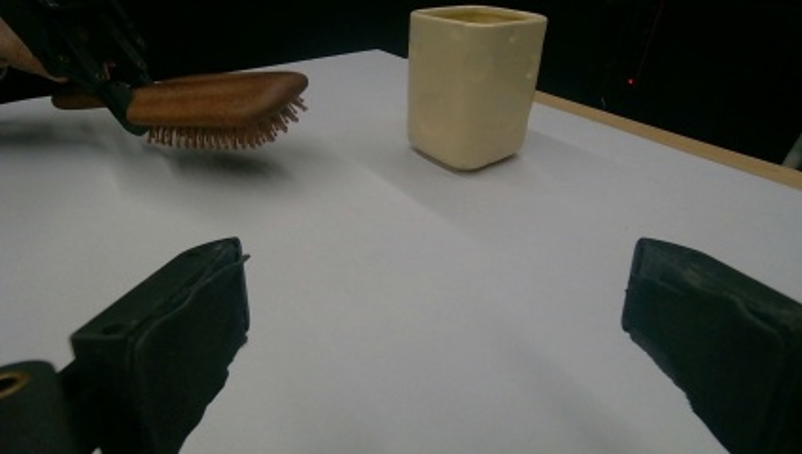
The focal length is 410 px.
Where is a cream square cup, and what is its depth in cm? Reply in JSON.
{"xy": [475, 42], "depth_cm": 26.9}
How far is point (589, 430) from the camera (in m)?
0.158
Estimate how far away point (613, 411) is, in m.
0.164
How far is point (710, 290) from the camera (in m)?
0.069
